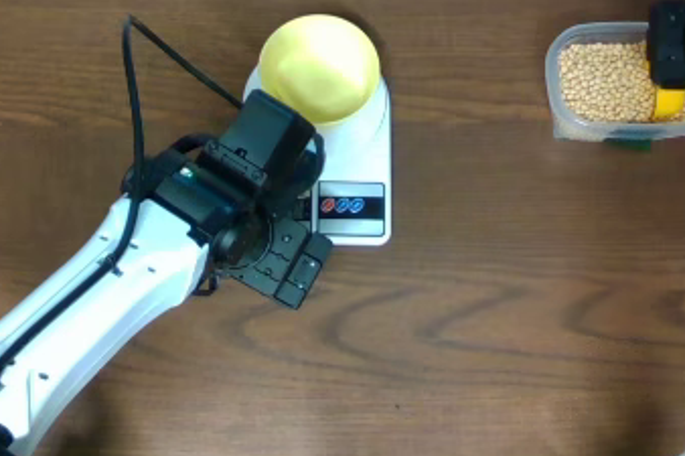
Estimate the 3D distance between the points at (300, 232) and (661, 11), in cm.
33.5
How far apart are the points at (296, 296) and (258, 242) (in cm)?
8.1
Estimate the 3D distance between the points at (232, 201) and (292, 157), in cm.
9.7
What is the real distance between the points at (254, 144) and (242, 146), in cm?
0.9
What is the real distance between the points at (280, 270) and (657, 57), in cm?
34.1
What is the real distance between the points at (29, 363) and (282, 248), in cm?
31.6
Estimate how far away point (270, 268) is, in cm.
74.5
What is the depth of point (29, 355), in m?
0.46
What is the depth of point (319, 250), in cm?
76.6
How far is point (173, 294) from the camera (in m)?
0.56
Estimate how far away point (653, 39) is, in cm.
72.9
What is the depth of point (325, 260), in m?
0.76
